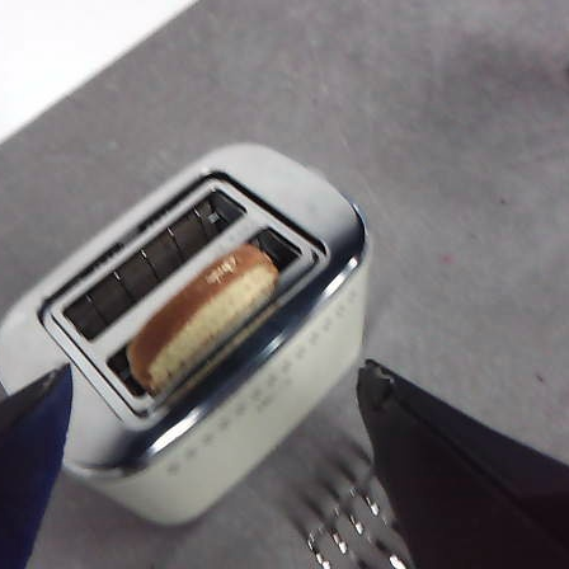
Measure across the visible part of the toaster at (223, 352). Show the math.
Physical span ≈ 22.1 cm
Edges: (112, 223), (291, 431)
Apparent span = sqrt((291 - 112)^2 + (431 - 223)^2) = 274 px
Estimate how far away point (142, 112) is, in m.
0.75
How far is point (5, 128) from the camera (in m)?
0.77
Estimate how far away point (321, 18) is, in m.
0.79
